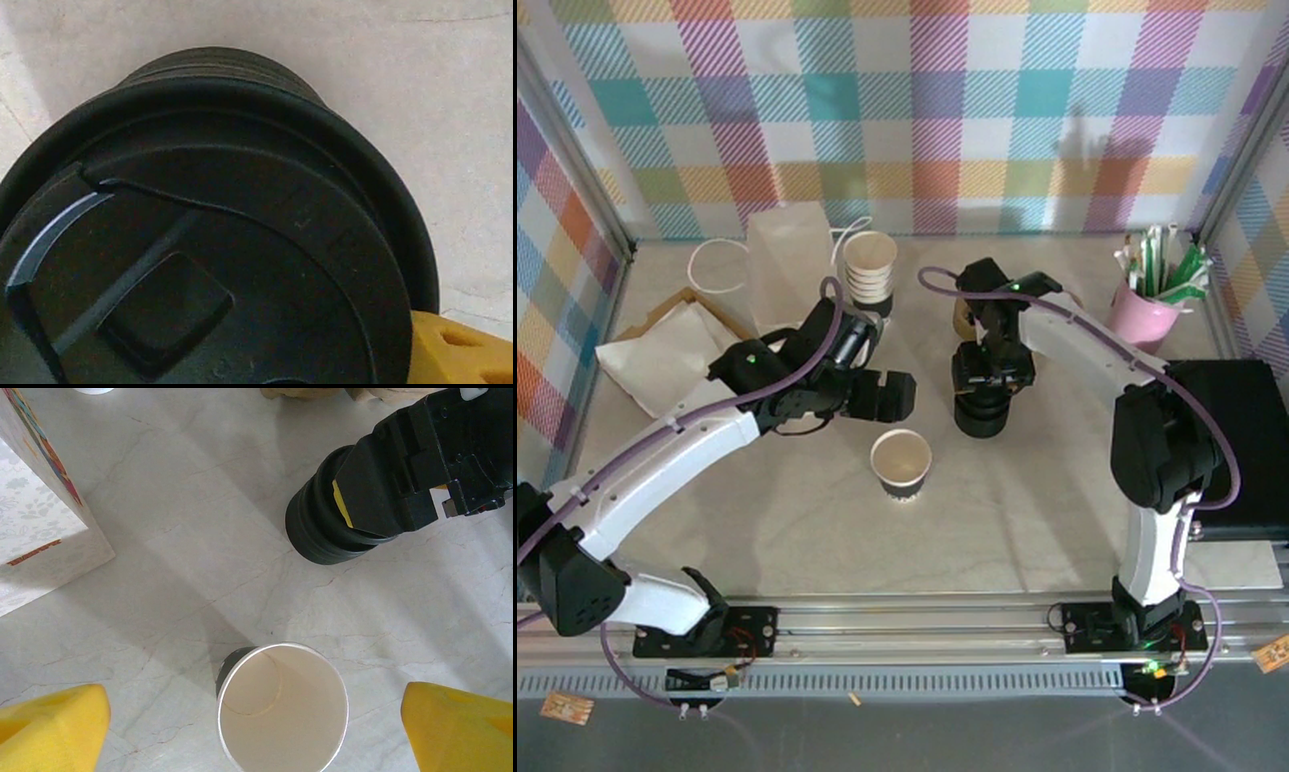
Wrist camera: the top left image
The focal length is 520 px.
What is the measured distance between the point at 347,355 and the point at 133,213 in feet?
0.13

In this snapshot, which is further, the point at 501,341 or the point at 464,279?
the point at 464,279

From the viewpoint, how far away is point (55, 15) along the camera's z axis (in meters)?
0.15

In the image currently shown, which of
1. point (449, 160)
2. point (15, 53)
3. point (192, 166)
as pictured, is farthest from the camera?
point (449, 160)

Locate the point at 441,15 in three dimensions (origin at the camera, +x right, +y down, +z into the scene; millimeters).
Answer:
(56, -54, 161)

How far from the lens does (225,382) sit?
0.275 feet

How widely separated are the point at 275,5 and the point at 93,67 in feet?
0.20

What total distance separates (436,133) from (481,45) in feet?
0.10

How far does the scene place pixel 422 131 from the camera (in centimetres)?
17.5

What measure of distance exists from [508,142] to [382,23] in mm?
57

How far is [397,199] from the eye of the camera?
0.318 ft

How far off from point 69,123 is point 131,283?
0.03m

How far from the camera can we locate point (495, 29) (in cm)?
16.4

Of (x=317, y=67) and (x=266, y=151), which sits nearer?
(x=266, y=151)

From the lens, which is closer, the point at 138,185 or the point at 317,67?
the point at 138,185

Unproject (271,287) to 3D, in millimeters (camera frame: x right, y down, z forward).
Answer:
(2, 14, 81)

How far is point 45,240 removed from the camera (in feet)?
0.25

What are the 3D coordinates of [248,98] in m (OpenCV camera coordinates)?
(-0.001, -0.016, 0.089)

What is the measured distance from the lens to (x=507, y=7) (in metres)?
0.16

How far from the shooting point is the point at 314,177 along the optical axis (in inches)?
3.04

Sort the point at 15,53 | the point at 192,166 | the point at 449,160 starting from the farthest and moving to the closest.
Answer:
the point at 449,160, the point at 15,53, the point at 192,166

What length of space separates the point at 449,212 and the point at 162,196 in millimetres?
135

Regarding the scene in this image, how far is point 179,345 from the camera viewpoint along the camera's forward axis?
8.2 centimetres
